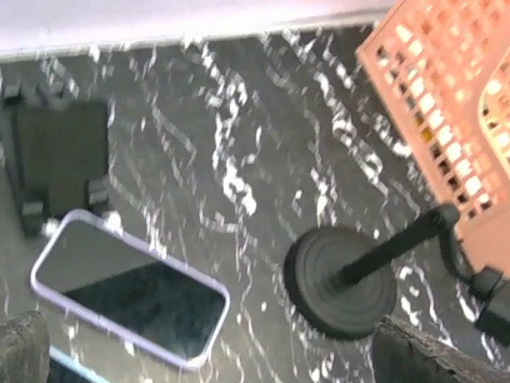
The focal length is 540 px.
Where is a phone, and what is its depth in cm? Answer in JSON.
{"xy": [129, 291], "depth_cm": 43.0}
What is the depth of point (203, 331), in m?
0.437
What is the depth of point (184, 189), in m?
0.494
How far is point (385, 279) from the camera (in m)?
0.513
